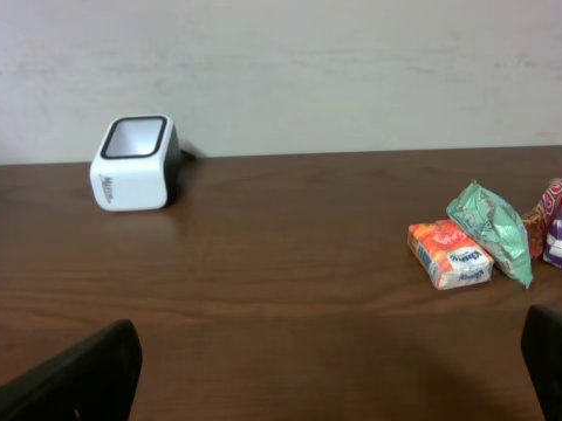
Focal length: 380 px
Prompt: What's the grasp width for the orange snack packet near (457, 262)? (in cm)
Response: Roughly 5.9 cm

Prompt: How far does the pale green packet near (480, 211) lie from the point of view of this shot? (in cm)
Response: Roughly 37.7 cm

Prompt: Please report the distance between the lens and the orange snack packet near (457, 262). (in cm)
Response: Roughly 34.1 cm

